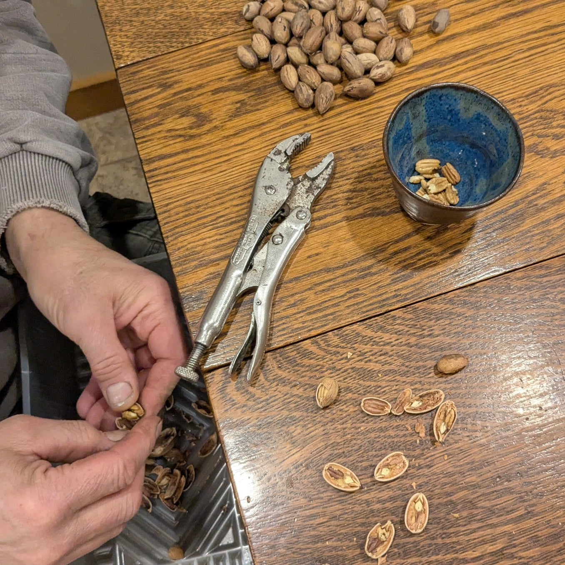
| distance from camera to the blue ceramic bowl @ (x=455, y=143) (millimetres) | 612 |
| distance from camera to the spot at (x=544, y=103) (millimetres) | 620 |
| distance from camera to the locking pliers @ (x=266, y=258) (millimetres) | 573 |
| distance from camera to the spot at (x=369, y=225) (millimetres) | 597 |
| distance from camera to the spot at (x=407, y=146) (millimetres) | 598 |
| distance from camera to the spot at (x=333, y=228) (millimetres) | 595 |
